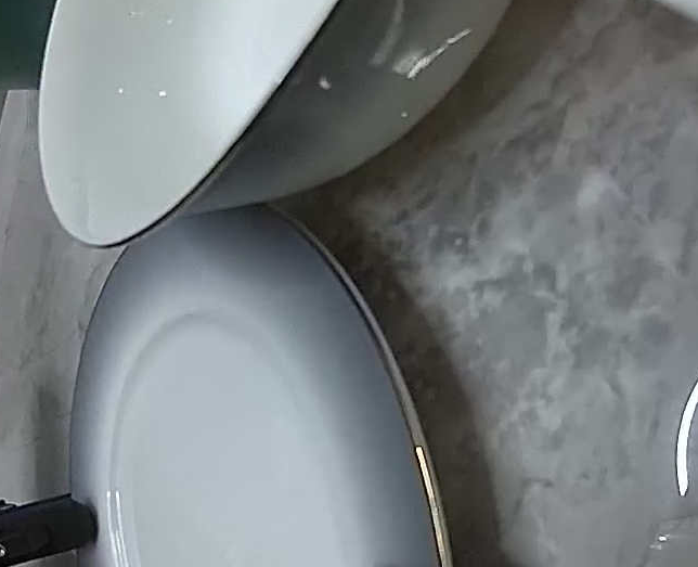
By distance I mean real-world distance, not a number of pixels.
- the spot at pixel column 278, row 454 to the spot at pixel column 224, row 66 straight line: 12.1cm.
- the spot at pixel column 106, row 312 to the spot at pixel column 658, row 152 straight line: 19.8cm.
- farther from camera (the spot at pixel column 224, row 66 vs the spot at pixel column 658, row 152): The spot at pixel column 224, row 66.
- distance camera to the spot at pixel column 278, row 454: 16.7cm.
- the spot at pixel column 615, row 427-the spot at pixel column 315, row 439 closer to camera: The spot at pixel column 615, row 427.
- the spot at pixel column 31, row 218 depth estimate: 38.9cm.
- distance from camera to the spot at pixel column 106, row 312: 24.0cm.
